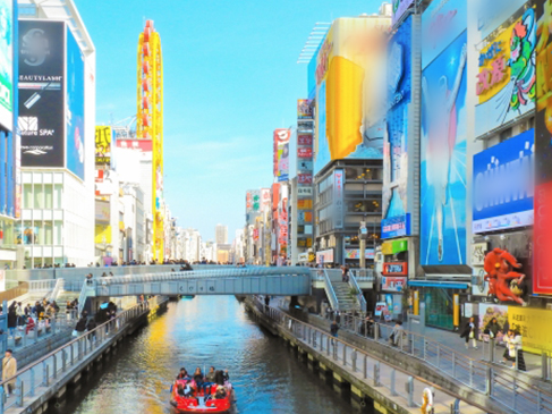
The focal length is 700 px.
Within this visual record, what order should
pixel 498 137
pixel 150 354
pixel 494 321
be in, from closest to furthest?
1. pixel 494 321
2. pixel 498 137
3. pixel 150 354

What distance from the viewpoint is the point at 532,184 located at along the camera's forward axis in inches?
1207

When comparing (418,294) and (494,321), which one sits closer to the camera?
(494,321)

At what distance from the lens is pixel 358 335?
1442 inches

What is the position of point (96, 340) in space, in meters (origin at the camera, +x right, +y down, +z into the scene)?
(-10.27, 7.68, 39.77)

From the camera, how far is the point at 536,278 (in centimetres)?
2914

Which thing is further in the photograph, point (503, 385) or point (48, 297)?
point (48, 297)

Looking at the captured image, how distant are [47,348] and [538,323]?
73.7 ft

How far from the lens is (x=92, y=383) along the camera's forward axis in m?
34.1

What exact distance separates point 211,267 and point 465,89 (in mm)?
39397

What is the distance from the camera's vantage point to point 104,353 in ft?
145

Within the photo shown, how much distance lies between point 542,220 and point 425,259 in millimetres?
20452

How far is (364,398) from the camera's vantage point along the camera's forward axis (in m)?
27.5

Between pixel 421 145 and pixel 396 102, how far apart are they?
28.8 ft

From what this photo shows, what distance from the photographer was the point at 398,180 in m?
56.6

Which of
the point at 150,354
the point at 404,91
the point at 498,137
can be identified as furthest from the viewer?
the point at 404,91

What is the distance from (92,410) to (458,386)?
14.5m

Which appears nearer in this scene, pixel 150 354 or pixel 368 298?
pixel 150 354

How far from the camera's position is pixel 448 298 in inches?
1668

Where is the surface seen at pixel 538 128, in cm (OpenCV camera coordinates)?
(1069, -318, 2881)

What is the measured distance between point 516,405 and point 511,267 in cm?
1497

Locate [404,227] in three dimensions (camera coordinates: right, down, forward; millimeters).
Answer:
(9682, 1544, 53227)

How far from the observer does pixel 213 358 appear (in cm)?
4377
